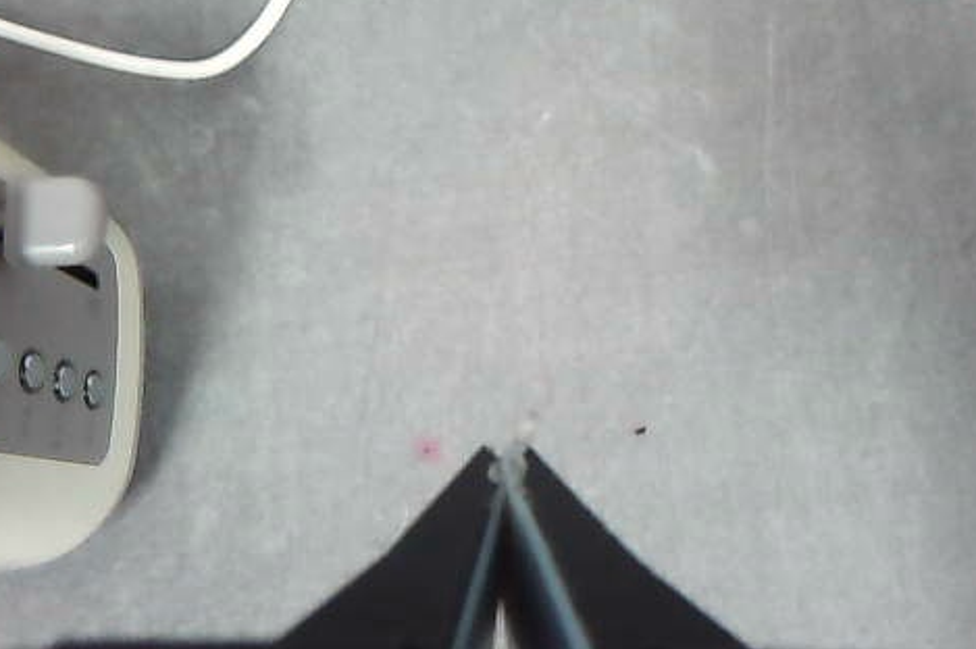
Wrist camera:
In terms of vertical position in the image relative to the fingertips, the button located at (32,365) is further up.
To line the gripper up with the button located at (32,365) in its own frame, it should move 15.3 cm left and 5.8 cm down.
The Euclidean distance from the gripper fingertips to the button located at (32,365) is 22.2 cm.
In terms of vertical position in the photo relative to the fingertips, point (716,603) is further down.
